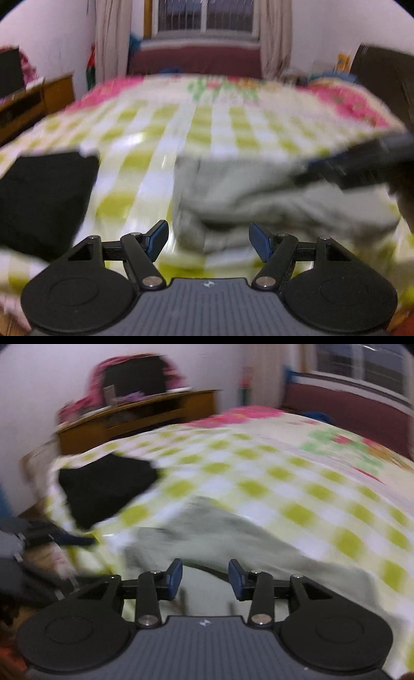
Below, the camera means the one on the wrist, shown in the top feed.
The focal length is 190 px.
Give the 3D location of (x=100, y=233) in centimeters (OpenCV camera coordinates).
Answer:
(-14.2, 7.2, 21.8)

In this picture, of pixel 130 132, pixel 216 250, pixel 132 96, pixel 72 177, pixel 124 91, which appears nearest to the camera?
pixel 216 250

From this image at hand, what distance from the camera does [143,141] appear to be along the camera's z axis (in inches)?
15.51

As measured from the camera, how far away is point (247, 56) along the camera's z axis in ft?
6.139

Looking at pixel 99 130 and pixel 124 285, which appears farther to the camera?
pixel 99 130

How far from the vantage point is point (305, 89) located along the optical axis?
1.050 metres

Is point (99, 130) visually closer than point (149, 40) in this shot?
Yes

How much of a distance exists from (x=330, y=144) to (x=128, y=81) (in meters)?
1.210

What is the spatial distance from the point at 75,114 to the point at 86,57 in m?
1.950

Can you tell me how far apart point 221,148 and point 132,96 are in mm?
566

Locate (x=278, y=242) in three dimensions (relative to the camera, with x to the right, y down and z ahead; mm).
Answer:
(38, 34, 96)

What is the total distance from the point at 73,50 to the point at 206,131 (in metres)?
2.265

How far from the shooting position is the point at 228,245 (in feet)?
0.673

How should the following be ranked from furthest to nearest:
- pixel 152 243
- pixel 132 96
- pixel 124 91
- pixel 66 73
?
pixel 66 73 > pixel 124 91 > pixel 132 96 > pixel 152 243

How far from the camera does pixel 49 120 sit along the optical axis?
56.3 cm

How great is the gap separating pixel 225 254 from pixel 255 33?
2610mm

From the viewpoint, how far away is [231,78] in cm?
118.1

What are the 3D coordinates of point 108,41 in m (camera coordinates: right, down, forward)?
(-1.196, -1.647, 1.614)

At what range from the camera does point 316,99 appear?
34.92 inches

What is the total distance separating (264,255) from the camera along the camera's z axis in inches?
4.00

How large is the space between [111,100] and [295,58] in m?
2.385

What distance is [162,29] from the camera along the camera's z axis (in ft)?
6.430

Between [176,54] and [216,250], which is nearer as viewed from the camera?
[216,250]
